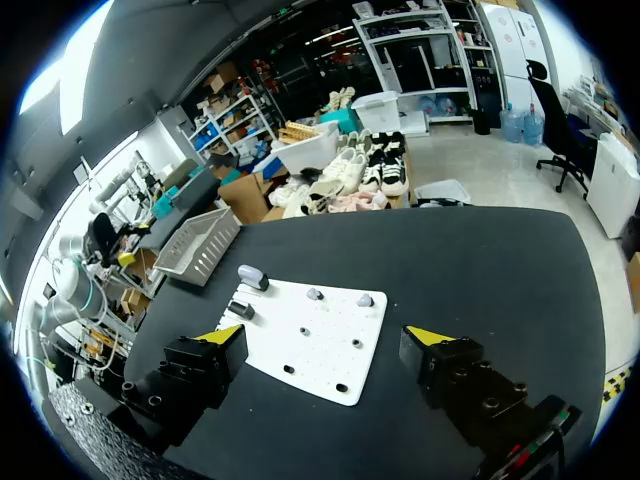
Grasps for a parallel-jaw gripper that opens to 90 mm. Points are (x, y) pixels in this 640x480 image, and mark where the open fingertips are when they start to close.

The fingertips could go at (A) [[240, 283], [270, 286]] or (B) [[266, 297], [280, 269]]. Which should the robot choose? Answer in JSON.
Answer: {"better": "A", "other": "slips"}

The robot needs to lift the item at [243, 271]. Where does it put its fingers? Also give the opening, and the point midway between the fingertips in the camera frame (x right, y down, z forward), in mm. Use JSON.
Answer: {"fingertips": [[248, 295], [264, 266]], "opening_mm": 64, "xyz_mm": [-126, 55, 375]}

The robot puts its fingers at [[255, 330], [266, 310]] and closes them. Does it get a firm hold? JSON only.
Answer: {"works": false, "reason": "slips"}

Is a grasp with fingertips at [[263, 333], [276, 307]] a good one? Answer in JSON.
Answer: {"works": false, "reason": "misses"}

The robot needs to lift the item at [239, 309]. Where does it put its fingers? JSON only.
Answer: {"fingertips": [[238, 329], [249, 297]]}

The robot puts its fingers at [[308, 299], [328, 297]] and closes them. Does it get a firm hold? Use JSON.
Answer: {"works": true}

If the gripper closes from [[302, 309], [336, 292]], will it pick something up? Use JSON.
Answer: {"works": true}

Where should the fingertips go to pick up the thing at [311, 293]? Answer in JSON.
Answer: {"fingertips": [[307, 299], [329, 297]]}

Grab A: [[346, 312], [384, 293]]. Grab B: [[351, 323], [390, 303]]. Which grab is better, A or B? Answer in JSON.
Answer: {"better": "A", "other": "misses"}

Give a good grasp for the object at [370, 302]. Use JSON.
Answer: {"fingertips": [[357, 296], [375, 312]]}

